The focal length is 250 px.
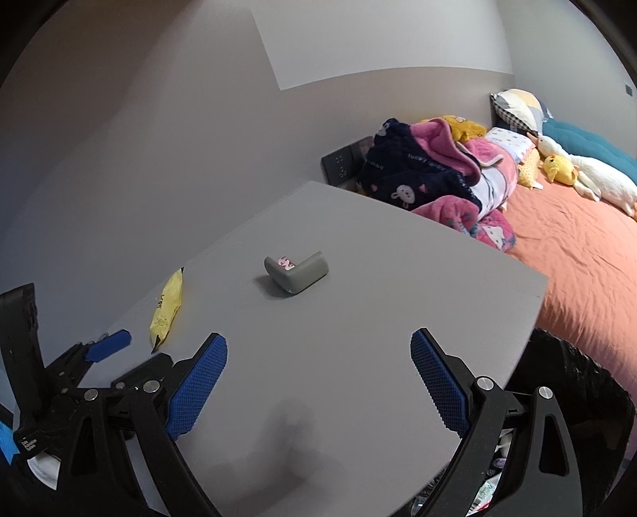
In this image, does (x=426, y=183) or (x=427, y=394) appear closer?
(x=427, y=394)

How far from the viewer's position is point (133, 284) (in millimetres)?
380

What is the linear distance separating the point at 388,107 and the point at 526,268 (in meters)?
0.575

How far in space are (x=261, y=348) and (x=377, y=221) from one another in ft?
0.810

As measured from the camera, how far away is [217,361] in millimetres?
101

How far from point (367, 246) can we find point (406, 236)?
0.189 ft

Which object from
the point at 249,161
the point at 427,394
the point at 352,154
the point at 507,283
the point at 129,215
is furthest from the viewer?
the point at 352,154

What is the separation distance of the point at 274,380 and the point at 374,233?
0.776 ft

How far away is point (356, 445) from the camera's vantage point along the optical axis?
0.162 metres

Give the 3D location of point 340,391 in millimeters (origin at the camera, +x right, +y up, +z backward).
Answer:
(20, -112, -202)

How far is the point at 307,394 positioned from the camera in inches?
8.18

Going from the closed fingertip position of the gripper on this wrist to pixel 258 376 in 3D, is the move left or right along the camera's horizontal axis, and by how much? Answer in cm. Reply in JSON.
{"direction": "left", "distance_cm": 6.5}

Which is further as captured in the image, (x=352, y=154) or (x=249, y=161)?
(x=352, y=154)

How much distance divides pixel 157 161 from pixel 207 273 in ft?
0.721

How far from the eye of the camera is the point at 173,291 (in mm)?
346

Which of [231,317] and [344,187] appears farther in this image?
[344,187]

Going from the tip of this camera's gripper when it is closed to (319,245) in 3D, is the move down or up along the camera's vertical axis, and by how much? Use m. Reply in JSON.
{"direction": "up", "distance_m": 0.069}

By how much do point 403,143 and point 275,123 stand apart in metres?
0.270

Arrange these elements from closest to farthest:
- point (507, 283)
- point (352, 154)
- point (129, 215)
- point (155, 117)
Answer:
point (507, 283)
point (155, 117)
point (129, 215)
point (352, 154)

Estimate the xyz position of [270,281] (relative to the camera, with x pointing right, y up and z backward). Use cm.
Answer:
(-6.7, -1.9, -33.2)

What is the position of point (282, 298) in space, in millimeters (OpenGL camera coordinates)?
(-46, -38, -304)

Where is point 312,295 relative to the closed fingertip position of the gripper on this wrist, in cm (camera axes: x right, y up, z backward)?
(-0.9, 0.3, -16.5)

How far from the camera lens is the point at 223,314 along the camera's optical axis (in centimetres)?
31.1

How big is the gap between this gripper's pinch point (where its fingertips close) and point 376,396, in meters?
0.110

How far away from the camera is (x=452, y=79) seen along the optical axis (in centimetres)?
67.5

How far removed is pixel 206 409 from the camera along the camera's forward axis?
0.705 feet

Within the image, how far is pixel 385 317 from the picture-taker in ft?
0.801
